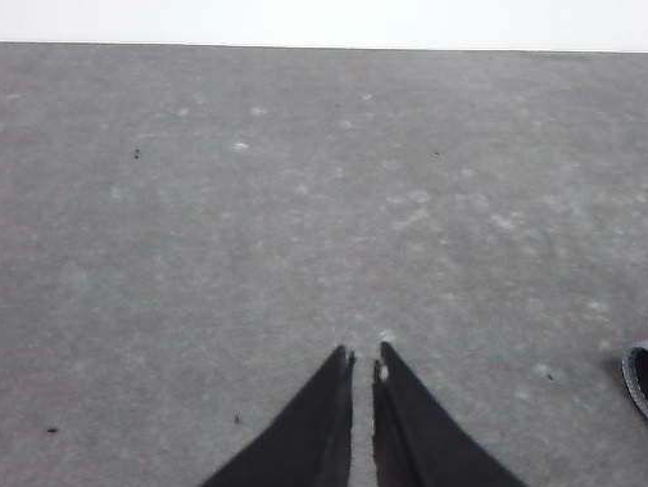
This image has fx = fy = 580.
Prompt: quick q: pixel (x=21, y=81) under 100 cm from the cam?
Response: Yes

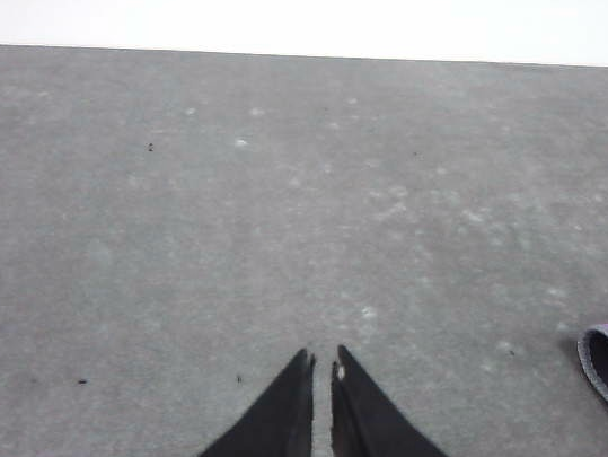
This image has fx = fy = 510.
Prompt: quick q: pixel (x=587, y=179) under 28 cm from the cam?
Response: No

